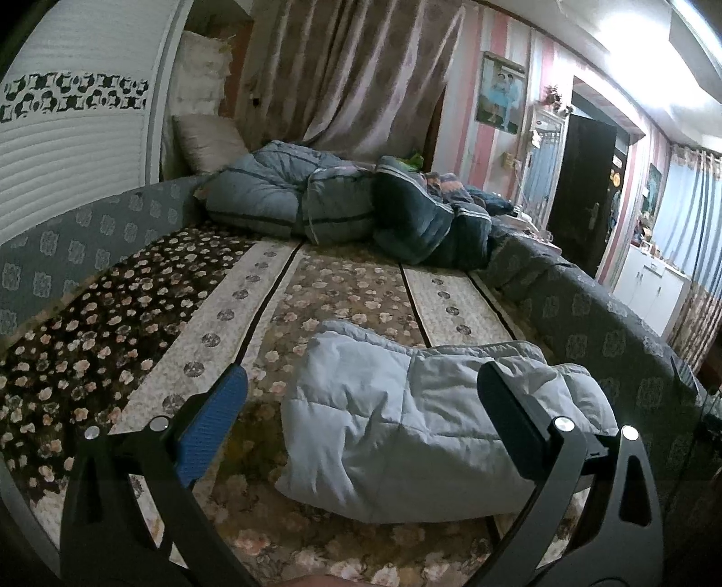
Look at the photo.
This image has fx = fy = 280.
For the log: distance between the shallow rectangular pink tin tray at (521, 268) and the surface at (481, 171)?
This image doesn't seem to have a shallow rectangular pink tin tray in it.
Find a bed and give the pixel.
(342, 289)
